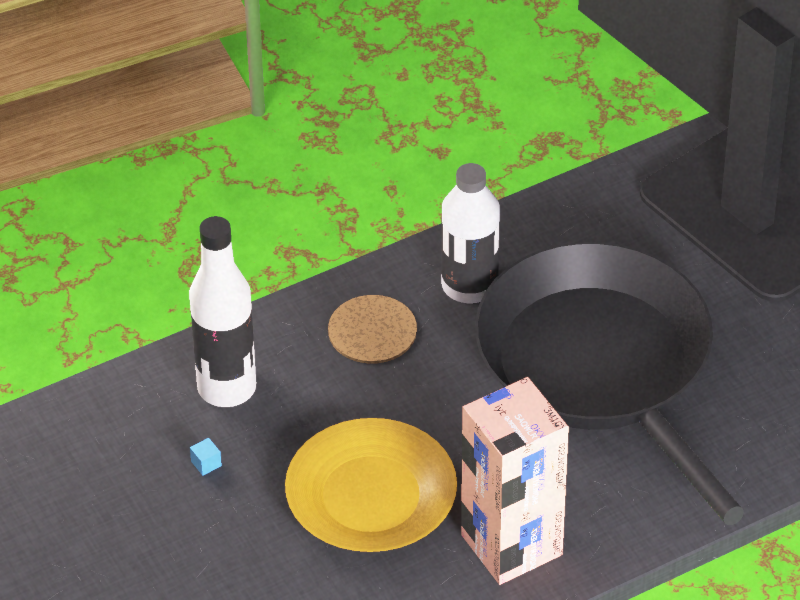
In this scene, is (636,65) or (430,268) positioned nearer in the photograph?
(430,268)

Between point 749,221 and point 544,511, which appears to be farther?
point 749,221

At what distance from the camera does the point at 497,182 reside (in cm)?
445.8

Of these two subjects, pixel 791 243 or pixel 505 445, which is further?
pixel 791 243

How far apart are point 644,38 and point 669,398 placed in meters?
0.443

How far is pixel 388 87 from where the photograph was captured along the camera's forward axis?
4587mm

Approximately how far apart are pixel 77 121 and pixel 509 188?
0.619 metres

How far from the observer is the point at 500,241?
3.382 m

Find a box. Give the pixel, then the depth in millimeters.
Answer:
(513, 480), 2969 millimeters

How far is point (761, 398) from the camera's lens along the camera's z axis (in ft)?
10.607

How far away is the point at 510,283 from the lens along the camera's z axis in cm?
329.6

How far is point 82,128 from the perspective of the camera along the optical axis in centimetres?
451.5

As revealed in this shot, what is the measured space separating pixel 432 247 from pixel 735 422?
1.270ft

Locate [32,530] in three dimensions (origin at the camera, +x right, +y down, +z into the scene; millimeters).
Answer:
(-358, 225, 3127)

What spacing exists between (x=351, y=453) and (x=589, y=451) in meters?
0.237

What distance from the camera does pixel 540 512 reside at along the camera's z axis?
3030 mm

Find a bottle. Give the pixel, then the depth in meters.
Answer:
[221,321], 3.136 meters

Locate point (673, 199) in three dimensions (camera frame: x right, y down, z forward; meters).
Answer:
(0.290, -0.107, 3.407)

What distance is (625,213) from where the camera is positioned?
3408 millimetres
